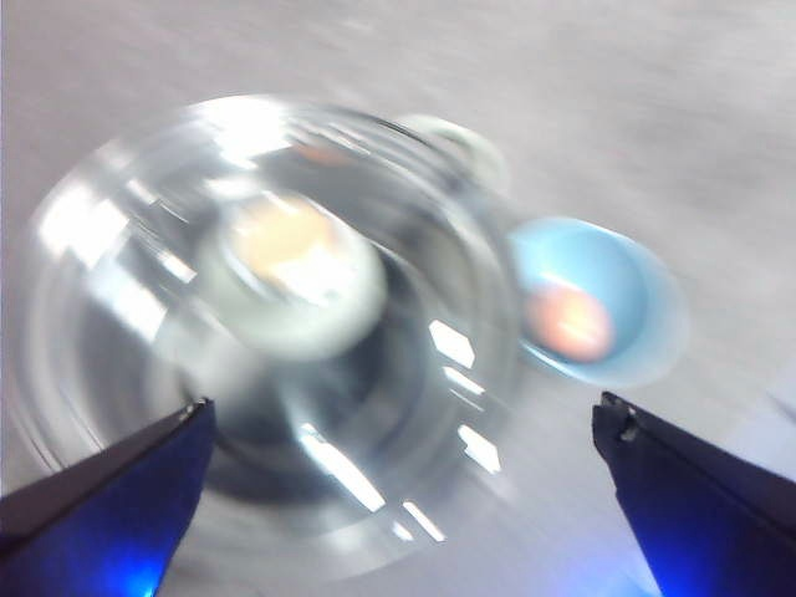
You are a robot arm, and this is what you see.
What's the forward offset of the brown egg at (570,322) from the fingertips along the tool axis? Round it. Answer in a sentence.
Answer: In the pointing direction, the distance still to close between the jaws and the brown egg at (570,322) is 26 cm.
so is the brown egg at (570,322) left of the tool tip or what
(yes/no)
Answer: No
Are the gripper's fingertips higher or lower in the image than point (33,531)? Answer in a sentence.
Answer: In the image, the gripper's fingertips appear higher than point (33,531).
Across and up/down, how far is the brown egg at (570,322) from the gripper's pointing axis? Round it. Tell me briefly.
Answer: It's 12 cm right and 9 cm down.
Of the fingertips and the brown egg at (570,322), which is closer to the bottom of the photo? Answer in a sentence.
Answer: The fingertips are nearer the bottom of the photo than the brown egg at (570,322).
